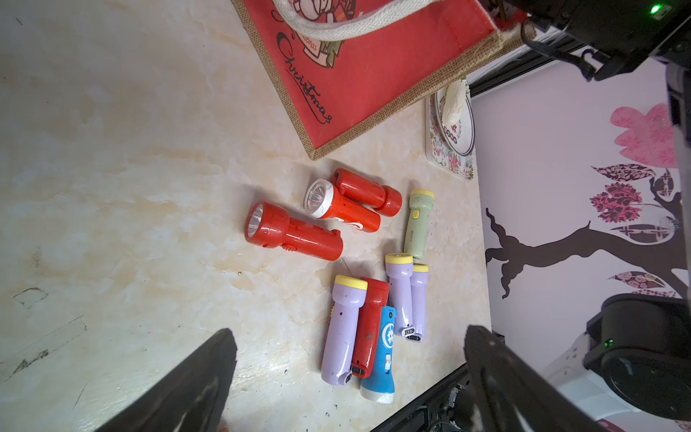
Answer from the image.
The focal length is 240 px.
* **the outermost lilac plastic flashlight at pixel (x=421, y=270) along-axis distance ahead of gripper:** 26.4 centimetres
* **claw tip to the red flashlight at pixel (x=272, y=230) distance:** 17.6 centimetres
* **the outermost lilac plastic flashlight at pixel (x=421, y=270) left-right offset from the jaws:** right 12.6 centimetres
